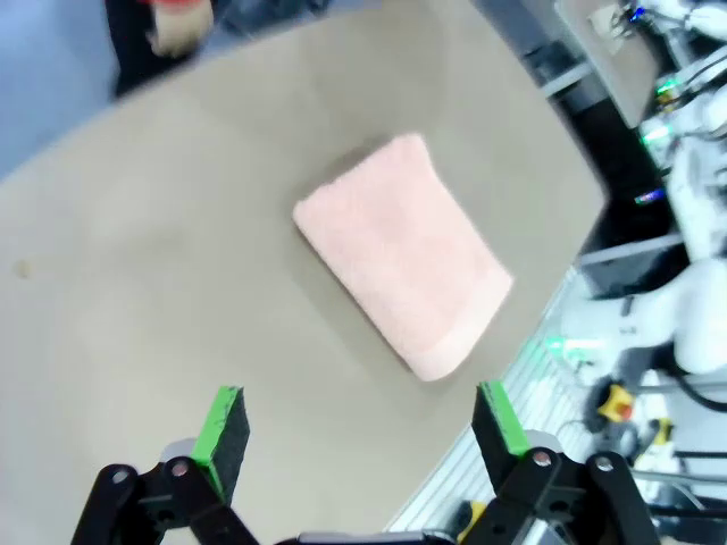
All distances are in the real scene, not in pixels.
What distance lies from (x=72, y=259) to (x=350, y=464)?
38.0cm

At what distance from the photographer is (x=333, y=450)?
0.442 metres

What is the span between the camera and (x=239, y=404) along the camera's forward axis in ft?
0.448

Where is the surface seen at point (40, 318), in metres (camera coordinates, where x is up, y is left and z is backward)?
(-0.039, 0.317, -0.317)

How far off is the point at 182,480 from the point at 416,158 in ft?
1.509

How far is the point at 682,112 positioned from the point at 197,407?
1.912 metres

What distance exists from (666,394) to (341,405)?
122.7 centimetres

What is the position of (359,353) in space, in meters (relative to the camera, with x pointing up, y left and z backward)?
(-0.088, 0.004, -0.480)

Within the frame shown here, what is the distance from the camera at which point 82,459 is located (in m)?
0.311

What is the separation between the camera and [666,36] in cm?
229.7

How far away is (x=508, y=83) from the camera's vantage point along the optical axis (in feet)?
2.392

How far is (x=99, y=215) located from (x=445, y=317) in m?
0.397

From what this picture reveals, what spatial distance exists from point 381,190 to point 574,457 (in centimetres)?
85.1

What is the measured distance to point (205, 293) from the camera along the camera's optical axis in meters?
0.406

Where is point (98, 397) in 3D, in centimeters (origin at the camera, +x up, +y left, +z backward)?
(-11.6, 25.8, -33.3)

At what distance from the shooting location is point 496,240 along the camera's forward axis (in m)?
0.625

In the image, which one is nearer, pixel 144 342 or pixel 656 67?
pixel 144 342

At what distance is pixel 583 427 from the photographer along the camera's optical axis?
0.893m

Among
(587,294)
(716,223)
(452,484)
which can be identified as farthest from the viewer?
(716,223)

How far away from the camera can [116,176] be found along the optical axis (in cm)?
37.8

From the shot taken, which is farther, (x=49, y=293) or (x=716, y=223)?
(x=716, y=223)

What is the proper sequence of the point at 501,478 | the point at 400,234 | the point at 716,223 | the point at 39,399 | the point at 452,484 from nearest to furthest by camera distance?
1. the point at 501,478
2. the point at 39,399
3. the point at 400,234
4. the point at 452,484
5. the point at 716,223
